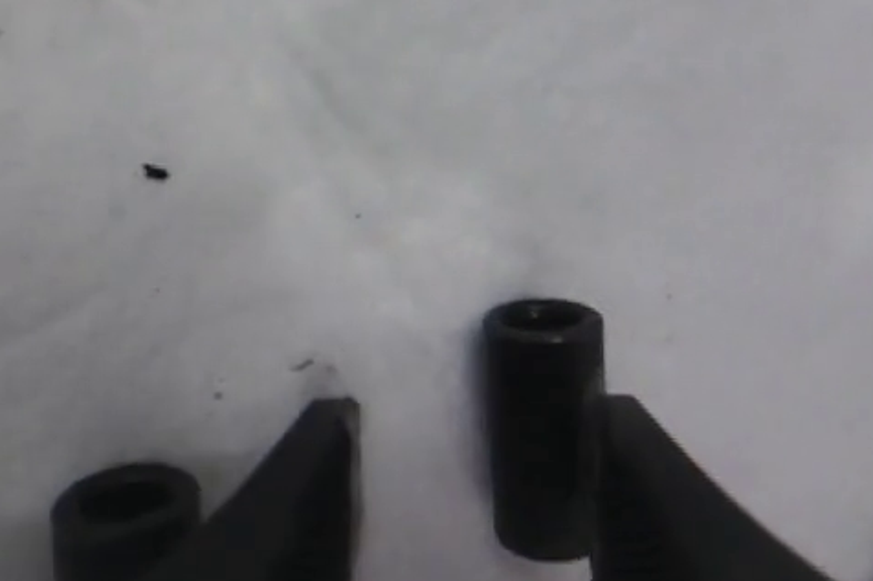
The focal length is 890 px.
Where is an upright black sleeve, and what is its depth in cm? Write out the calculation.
Position in the image: (543, 420)
Opposite edges: (541, 299), (541, 559)
Size in pixels = 559 - 299 = 260 px
Physical size ≈ 3.8 cm
Depth = focal length * physical size / size in pixels = 890 * 3.8 / 260 = 13.0 cm
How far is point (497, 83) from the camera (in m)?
0.127
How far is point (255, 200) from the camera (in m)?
0.119
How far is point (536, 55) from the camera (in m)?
0.128
